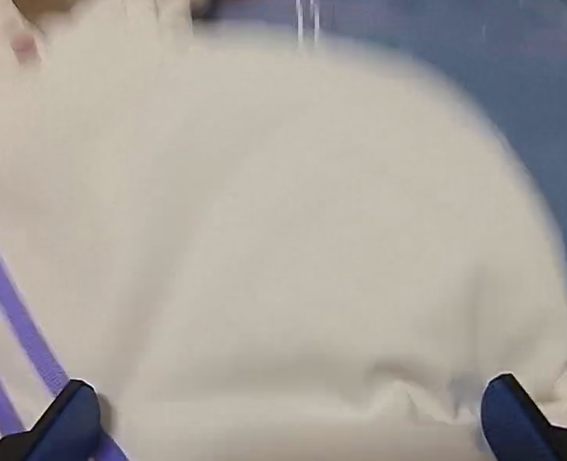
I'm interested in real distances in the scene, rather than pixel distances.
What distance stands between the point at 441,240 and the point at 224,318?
0.061m

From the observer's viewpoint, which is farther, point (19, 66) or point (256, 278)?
point (19, 66)

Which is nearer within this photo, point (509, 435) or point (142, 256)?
point (509, 435)

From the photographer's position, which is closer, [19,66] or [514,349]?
[514,349]

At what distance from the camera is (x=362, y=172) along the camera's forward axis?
0.143m

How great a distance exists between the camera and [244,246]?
0.130 metres

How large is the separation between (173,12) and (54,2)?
0.111 meters

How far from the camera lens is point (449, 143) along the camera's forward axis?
0.493 feet

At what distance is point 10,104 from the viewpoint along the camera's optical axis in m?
0.164

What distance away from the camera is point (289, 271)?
123 millimetres

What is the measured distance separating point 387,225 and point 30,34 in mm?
251

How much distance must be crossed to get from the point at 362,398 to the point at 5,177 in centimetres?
13.4

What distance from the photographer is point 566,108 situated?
0.948ft

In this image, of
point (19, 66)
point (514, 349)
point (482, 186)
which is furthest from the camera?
point (19, 66)

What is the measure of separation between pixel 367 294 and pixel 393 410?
3.0cm

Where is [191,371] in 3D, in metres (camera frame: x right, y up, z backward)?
(-0.022, -0.033, -0.109)

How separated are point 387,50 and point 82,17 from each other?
212mm

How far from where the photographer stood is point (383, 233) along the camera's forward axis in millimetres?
129

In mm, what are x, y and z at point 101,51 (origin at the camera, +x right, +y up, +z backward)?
(-94, 93, -225)

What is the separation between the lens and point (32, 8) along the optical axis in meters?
0.289

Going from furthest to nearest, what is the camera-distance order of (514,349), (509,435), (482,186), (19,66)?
(19,66), (482,186), (514,349), (509,435)

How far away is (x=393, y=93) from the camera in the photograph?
165 mm

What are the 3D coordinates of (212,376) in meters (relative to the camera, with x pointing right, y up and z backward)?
(-0.017, -0.034, -0.107)
